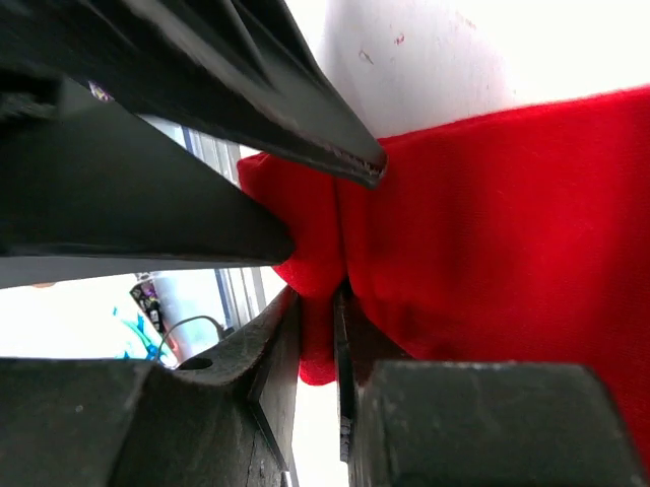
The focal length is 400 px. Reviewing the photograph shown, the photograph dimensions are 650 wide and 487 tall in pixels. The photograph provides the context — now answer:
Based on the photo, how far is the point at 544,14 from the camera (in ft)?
0.246

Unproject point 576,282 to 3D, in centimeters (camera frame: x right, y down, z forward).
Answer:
(5.1, 0.9, 8.2)

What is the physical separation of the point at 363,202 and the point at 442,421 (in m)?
0.094

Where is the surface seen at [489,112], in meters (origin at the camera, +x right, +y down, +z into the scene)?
(0.035, -0.029, 0.090)

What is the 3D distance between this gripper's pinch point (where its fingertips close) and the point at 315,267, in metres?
0.024

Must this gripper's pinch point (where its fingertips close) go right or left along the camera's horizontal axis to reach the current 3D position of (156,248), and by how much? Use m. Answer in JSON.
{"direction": "left", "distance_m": 0.035}

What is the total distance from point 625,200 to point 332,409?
18.6cm

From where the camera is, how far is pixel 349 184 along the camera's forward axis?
4.76 inches

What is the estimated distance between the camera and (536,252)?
0.087 metres

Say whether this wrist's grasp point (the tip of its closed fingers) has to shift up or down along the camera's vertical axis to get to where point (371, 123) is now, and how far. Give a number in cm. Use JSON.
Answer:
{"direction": "up", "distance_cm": 5.5}

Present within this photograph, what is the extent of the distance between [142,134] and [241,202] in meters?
0.032

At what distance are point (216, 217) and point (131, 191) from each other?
0.022 m

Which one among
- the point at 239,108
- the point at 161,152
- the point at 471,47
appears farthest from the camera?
the point at 161,152

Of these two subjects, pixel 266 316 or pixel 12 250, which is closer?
pixel 12 250

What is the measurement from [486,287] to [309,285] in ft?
0.182

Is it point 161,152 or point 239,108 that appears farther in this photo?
point 161,152

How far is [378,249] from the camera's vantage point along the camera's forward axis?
123mm

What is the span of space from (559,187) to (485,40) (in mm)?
36

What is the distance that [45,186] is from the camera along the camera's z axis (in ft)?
0.270

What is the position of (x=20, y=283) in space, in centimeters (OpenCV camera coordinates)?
(-6.5, 0.9, 8.2)

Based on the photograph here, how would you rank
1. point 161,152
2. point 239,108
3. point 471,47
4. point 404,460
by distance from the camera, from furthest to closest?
1. point 161,152
2. point 471,47
3. point 239,108
4. point 404,460

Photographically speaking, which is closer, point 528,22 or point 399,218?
point 528,22

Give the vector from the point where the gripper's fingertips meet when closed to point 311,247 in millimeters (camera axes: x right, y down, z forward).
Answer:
(-2, -17, -24)

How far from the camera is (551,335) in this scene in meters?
0.090

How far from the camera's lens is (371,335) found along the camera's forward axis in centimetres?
9.3

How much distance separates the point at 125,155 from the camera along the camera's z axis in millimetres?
101

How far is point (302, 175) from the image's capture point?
118mm
